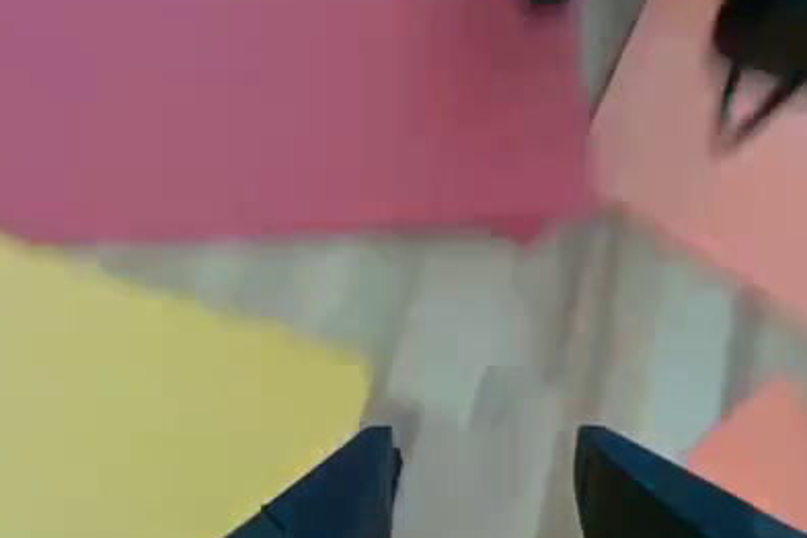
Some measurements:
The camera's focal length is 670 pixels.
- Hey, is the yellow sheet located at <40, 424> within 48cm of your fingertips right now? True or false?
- True.
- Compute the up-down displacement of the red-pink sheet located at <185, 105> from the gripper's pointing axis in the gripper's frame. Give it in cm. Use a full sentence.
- Relative to where the jaws point in the wrist view, the red-pink sheet located at <185, 105> is 5.6cm up.
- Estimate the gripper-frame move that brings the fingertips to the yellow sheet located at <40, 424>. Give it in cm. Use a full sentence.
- In the end effector's own frame, reaching the yellow sheet located at <40, 424> takes a move of 16.9cm left, 6.6cm down and 14.4cm forward.
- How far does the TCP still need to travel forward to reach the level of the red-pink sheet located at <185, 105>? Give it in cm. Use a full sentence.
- In the gripper's forward direction, the gap from the tips to the red-pink sheet located at <185, 105> measures 25.5cm.
